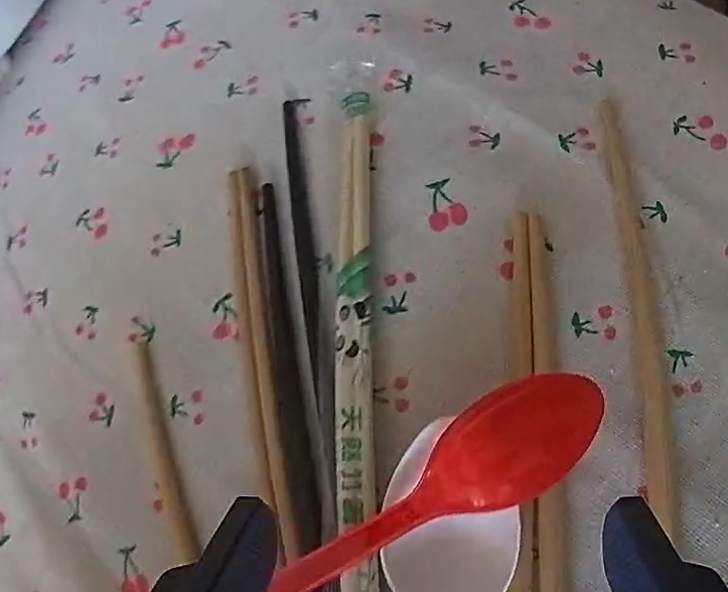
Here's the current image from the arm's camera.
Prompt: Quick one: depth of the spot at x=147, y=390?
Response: 191 mm.

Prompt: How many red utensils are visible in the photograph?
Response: There is one red utensil visible.

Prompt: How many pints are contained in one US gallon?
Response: Eight pints

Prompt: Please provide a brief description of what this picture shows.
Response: The picture shows several wooden and dark chopsticks, a wrapped pair of chopsticks, a red spoon and a white object resting on a cherry-patterned cloth, with two dark gripper fingers at the lower edge.

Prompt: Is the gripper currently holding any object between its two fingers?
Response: No, the gripper's fingers are open and nothing is gripped between them.

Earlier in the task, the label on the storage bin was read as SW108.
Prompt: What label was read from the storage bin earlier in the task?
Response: The label read from the storage bin was SW108.

